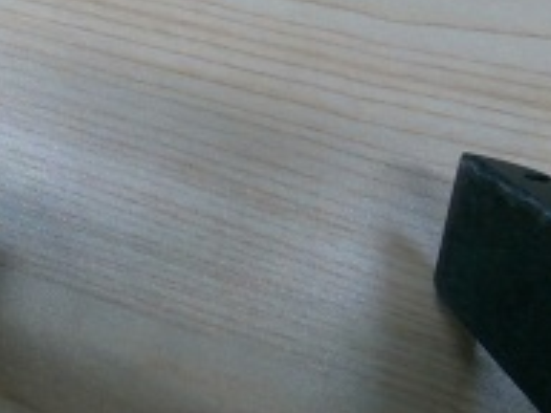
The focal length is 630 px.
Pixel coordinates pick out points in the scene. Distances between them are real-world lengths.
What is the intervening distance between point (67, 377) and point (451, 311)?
6.1 cm

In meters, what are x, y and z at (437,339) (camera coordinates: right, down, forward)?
(0.025, 0.021, 0.107)

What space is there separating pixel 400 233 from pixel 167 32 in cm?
5.9

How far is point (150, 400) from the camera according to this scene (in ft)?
0.310

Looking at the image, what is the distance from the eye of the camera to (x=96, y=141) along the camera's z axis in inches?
4.34

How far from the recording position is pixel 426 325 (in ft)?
0.354

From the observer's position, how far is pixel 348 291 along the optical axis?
108mm

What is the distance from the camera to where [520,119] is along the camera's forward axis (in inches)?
5.06

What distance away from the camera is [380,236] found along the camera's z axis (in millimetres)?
113

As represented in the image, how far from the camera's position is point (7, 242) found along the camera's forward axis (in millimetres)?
100

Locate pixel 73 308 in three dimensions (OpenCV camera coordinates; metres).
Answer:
(-0.032, 0.017, 0.098)

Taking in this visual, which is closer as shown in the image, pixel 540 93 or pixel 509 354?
pixel 509 354

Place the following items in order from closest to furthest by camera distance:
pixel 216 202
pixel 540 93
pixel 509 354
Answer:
pixel 509 354 → pixel 216 202 → pixel 540 93

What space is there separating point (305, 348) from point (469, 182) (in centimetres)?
3.5

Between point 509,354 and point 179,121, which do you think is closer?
point 509,354

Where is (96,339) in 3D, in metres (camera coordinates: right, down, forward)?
(-0.028, 0.021, 0.096)

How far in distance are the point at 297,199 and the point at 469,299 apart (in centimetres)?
3.3

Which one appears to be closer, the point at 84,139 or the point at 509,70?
the point at 84,139

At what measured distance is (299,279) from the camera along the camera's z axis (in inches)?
4.21

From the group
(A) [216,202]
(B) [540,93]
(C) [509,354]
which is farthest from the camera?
(B) [540,93]

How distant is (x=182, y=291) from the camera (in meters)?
0.102
